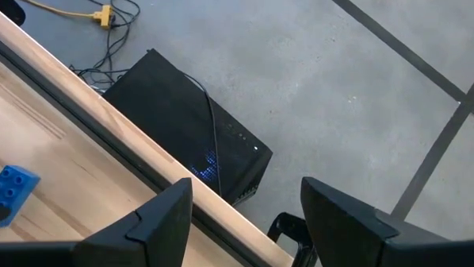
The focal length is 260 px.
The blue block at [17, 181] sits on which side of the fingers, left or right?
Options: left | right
left
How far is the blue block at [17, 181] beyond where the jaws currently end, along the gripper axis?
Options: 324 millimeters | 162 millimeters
162 millimeters
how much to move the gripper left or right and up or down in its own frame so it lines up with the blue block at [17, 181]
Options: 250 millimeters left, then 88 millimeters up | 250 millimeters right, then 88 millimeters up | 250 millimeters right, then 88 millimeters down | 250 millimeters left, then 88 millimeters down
250 millimeters left, then 88 millimeters down
